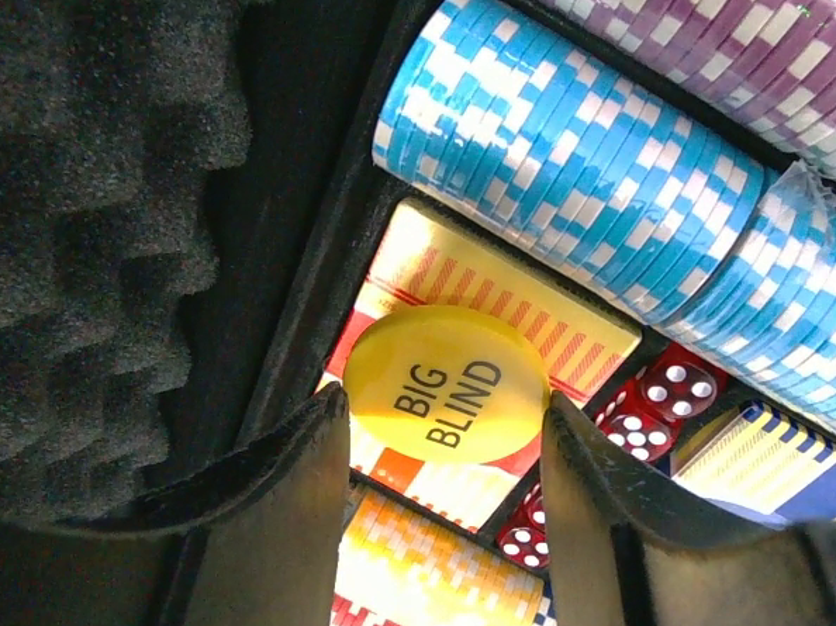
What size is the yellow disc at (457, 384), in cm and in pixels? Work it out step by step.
Real size ≈ 4.9 cm
Edges: (344, 384), (548, 384)
Apparent size = 548 - 344 = 204 px
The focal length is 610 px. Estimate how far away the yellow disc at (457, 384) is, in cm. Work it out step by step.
Depth = focal length * real size / apparent size = 610 * 4.9 / 204 = 14.7 cm
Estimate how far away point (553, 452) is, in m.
0.122
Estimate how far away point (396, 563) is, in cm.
19.1
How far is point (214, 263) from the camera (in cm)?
14.0
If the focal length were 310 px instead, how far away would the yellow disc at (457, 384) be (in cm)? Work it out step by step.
Depth = focal length * real size / apparent size = 310 * 4.9 / 204 = 7.4 cm
